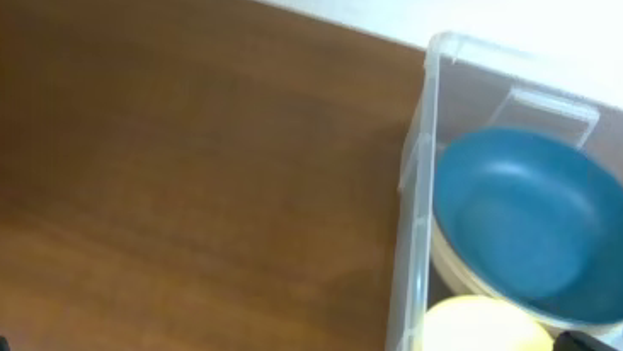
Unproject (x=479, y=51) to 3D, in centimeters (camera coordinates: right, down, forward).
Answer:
(15.6, -11.5, 52.1)

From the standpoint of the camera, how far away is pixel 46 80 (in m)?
0.565

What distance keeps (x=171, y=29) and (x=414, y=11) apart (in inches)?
11.96

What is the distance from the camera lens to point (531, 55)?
51.9 cm

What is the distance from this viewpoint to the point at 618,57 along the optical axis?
687 mm

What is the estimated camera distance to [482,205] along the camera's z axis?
0.537 m

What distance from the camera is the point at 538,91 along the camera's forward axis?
53.5 cm

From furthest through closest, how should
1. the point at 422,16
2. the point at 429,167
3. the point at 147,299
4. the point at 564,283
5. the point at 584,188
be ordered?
the point at 422,16, the point at 584,188, the point at 564,283, the point at 147,299, the point at 429,167

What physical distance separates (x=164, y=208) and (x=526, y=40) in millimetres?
491

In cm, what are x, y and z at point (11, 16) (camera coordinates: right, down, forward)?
(-34.6, -18.3, 61.7)

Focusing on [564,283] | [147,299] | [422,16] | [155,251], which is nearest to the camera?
[147,299]

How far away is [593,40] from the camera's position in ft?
2.224

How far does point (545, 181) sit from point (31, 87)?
524mm

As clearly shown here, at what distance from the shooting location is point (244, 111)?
59.3cm

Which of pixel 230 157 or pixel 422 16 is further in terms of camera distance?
pixel 422 16

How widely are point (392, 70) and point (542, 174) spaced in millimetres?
231

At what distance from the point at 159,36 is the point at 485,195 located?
1.335 feet

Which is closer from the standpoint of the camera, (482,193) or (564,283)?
(564,283)

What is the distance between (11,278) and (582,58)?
675 millimetres

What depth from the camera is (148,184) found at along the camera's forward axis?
0.507m

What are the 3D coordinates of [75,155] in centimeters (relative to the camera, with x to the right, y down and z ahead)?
(-22.3, -1.8, 51.2)

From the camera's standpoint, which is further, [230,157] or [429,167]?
[230,157]

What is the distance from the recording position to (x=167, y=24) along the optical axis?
0.662 metres
